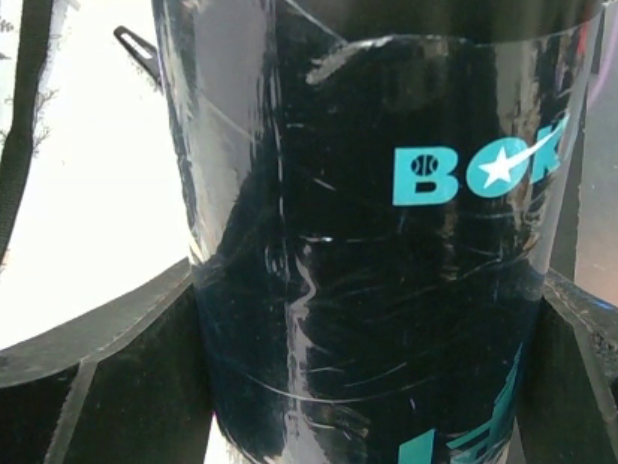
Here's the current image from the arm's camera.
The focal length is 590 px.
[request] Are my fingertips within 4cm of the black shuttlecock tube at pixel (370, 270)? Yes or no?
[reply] No
